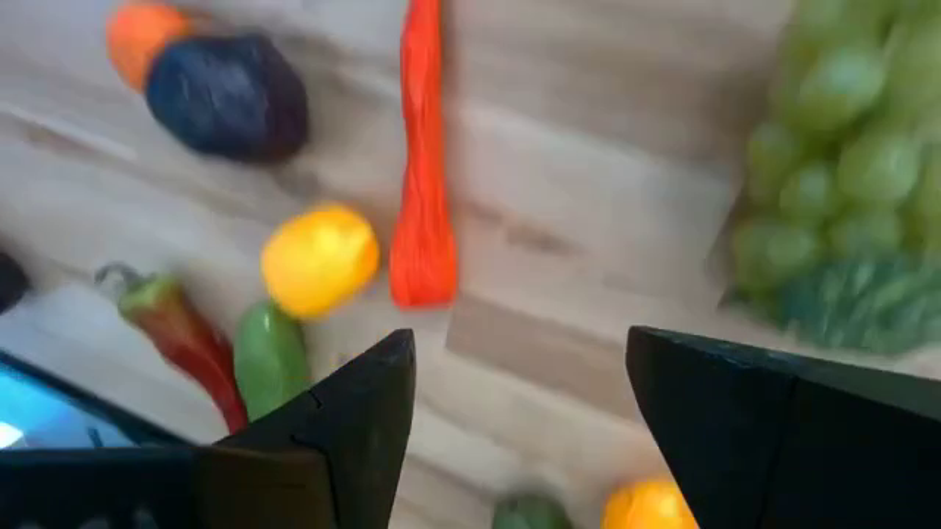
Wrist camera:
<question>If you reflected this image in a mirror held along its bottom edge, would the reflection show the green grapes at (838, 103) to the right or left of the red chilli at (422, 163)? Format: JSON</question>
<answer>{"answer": "right"}</answer>
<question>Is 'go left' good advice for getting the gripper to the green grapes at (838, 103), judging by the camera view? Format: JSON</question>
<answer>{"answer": "no"}</answer>
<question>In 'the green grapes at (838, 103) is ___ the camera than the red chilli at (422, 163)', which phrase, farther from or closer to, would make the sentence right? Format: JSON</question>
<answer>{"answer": "closer to"}</answer>
